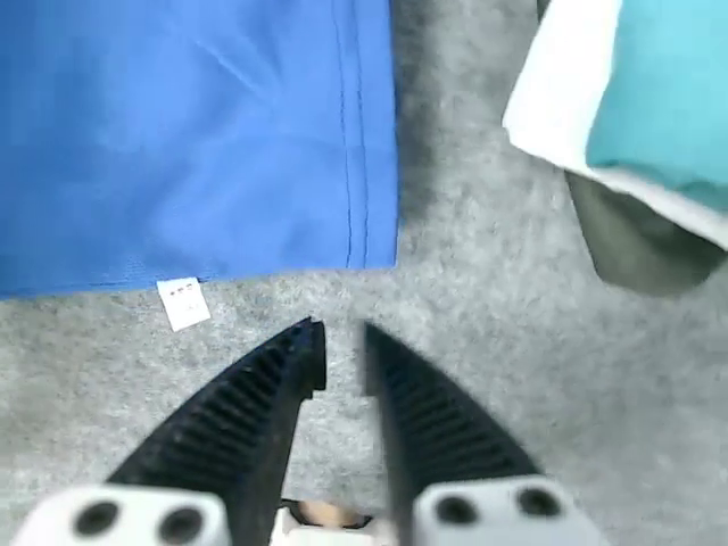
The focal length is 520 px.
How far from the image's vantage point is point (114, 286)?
214 millimetres

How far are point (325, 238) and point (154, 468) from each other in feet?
0.405

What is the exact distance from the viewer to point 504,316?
8.35 inches

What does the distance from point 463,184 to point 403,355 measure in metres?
0.089

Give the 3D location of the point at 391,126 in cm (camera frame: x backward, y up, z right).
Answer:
(-17.8, 4.8, 1.2)

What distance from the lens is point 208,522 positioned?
7.3 centimetres

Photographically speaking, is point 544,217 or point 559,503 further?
point 544,217

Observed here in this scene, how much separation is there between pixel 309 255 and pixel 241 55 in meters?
0.075

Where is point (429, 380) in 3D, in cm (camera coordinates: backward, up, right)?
(-11.1, -2.4, 1.5)

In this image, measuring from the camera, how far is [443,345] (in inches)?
8.64

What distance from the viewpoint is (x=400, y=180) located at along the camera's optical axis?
0.190 metres

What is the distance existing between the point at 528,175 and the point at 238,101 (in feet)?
0.348

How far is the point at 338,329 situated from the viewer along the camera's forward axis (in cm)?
21.9

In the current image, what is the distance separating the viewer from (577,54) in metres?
0.137

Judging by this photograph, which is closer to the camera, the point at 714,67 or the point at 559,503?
the point at 559,503

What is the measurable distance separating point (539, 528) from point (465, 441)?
0.070 feet

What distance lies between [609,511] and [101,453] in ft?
0.835

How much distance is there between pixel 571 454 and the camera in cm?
24.2

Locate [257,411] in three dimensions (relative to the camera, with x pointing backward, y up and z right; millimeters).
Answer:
(-101, -28, -19)

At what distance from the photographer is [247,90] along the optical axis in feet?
0.584

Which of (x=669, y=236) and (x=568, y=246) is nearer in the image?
(x=669, y=236)

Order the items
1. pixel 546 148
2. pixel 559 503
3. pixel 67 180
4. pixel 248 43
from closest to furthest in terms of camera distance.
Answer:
pixel 559 503 < pixel 546 148 < pixel 248 43 < pixel 67 180

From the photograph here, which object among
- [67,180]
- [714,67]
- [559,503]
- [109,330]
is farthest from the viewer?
[109,330]
